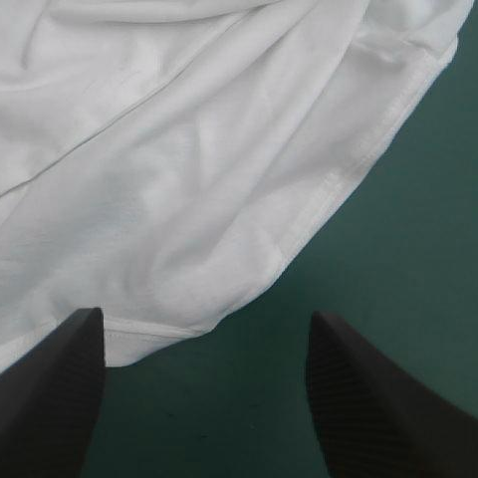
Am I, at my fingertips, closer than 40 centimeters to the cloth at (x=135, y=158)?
yes
